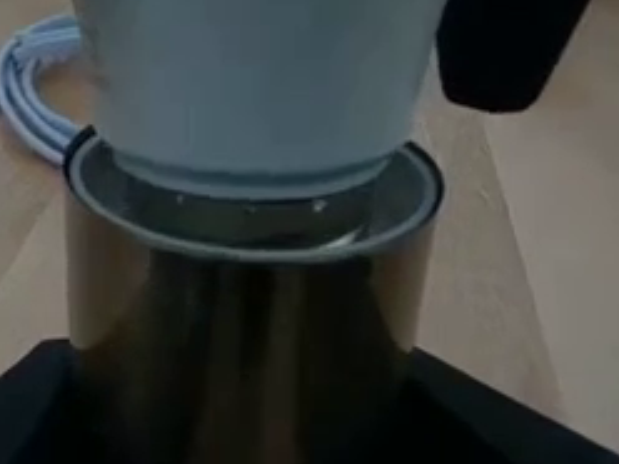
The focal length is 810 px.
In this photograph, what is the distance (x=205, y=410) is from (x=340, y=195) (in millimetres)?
25

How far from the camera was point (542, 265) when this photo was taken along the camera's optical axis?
0.226m

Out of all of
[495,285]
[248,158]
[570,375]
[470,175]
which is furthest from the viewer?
[470,175]

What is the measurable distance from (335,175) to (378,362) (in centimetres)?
2.1

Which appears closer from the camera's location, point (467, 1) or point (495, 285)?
point (467, 1)

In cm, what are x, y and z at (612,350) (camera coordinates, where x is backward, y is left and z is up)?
(-19.8, -6.7, -2.7)

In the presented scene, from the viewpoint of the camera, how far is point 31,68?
29.0 centimetres

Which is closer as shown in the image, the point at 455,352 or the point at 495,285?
the point at 455,352

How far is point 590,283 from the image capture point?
0.222 metres

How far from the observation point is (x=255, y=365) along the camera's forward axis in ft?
0.252

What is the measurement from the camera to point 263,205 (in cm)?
7.5

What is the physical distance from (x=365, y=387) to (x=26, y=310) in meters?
0.120

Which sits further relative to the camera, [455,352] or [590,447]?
[455,352]

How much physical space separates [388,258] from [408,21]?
0.071 feet

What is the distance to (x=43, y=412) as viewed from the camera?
7.9 cm

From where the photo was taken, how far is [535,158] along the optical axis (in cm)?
28.1

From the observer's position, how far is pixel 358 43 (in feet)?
0.227

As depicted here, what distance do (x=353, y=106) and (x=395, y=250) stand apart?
15 millimetres

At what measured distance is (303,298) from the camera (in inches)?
2.96

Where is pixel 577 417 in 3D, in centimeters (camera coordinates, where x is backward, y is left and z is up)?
(-17.7, -5.3, -3.8)

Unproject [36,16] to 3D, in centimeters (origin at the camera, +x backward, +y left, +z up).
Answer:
(-35.6, 12.5, 10.0)

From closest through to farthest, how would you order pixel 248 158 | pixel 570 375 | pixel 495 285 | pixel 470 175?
pixel 248 158 < pixel 570 375 < pixel 495 285 < pixel 470 175

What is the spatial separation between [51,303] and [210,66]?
0.132m
